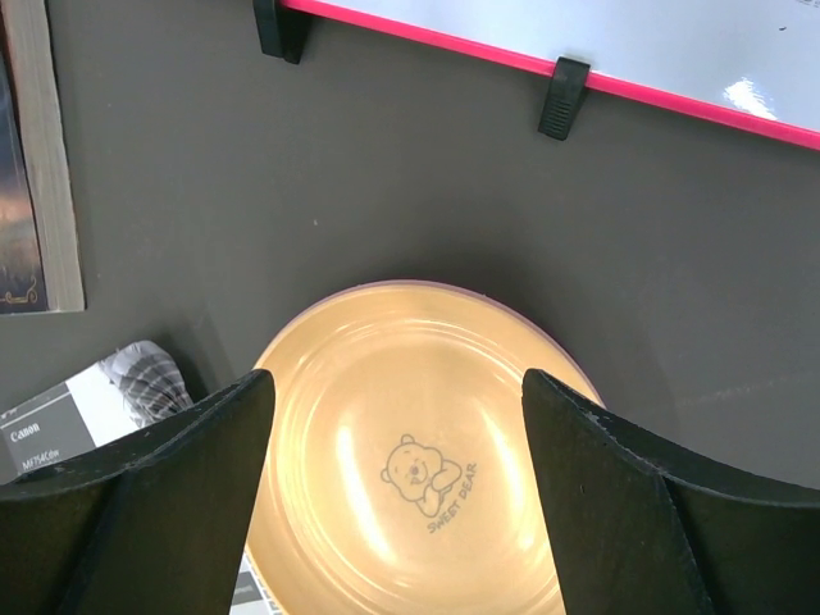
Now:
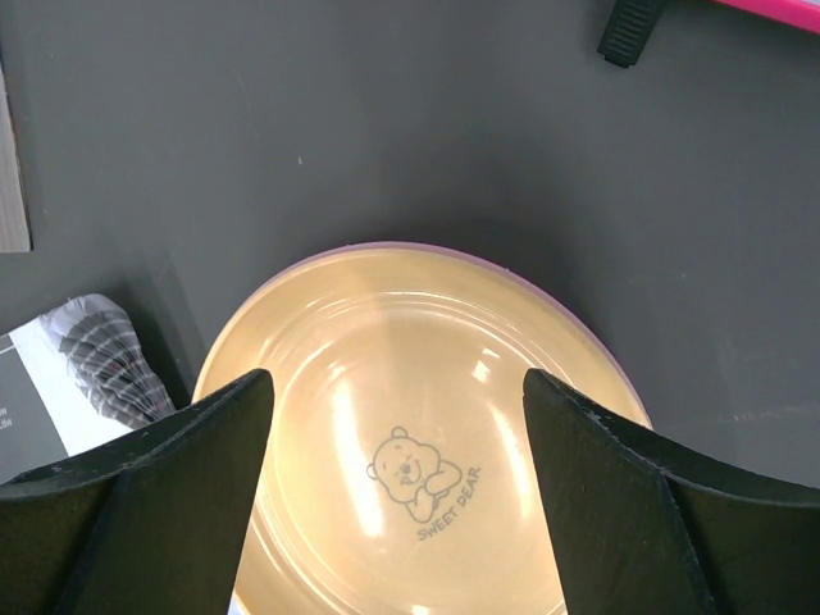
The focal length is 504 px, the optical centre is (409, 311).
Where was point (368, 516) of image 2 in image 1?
[384, 516]
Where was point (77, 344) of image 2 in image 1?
[134, 381]
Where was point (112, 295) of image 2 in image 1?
[158, 341]
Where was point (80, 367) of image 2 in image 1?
[135, 401]
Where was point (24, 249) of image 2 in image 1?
[80, 309]
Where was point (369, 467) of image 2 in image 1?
[383, 471]
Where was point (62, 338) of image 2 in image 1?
[121, 377]
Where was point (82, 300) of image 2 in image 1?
[138, 345]
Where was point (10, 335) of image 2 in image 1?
[68, 381]
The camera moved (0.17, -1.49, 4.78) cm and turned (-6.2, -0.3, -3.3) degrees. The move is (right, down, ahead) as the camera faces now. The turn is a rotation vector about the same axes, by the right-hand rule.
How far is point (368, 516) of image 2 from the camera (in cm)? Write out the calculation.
In image 1: (384, 516)
Lens distortion: small
Without the rotation = (384, 516) rotated by (6.2, 0.3, 3.3) degrees = (378, 453)
Shift in y = 453 - 516 = -63 px
Pixels from centre = 453 - 311 = 142 px
Depth = (focal length · move down - pixels from centre · move ahead) / shift = (504 · (-1.49) - 142 · 4.78) / (-63) = (-750.96 - 678.76) / (-63) = -1429.72 / (-63) = 22.7 cm
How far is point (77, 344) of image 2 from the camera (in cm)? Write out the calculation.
In image 1: (134, 381)
Lens distortion: small
Without the rotation = (134, 381) rotated by (6.2, 0.3, 3.3) degrees = (137, 310)
Shift in x = 137 - 77 = 60 px
Pixels from centre = 137 - 409 = -272 px
Depth = (focal length · move right - pixels from centre · move ahead) / shift = (504 · 0.17 - (-272) · 4.78) / 60 = (85.68 - (-1300.16)) / 60 = 1385.84 / 60 = 23.1 cm
